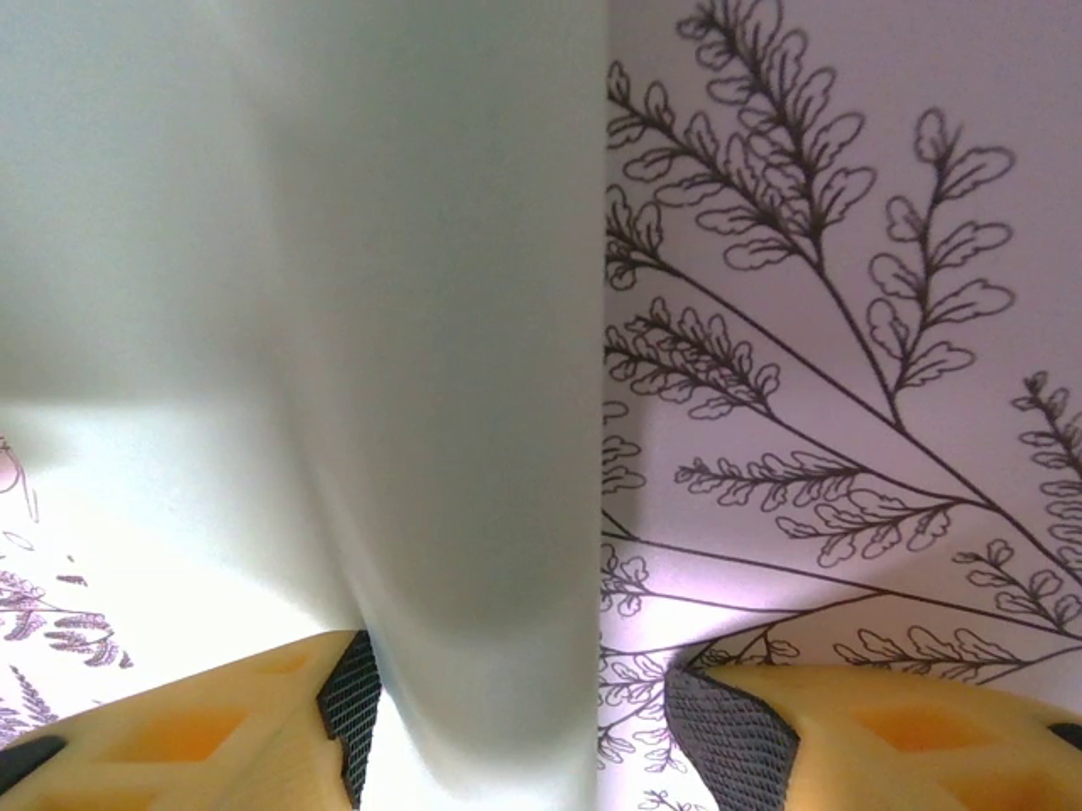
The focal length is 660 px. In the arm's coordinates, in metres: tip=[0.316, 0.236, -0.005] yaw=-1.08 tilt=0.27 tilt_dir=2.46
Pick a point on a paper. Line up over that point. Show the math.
Paper: pixel (440, 338)
Spot straight below the gripper: (554, 656)
Gap right in the picture ≈ -0.010 m
Gap up in the picture ≈ 0.052 m
Picture right, in the arm's axes = (cos(yaw), sin(yaw)) = (cos(-1.08), sin(-1.08)) = (0.471, -0.882)
Picture up, in the arm's axes = (-sin(yaw), cos(yaw)) = (0.882, 0.471)
Move = gap right · picture right + gap up · picture up = -0.010 · (0.471, -0.882) + 0.052 · (0.882, 0.471) = (0.041, 0.033) m
Target = tip + move = (0.316, 0.236) + (0.041, 0.033) = (0.357, 0.269) m
Length of the move = √(0.041² + 0.033²) = 0.053 m
Lined up already (within 0.02 m)? 0.053 ≥ 0.02, so no
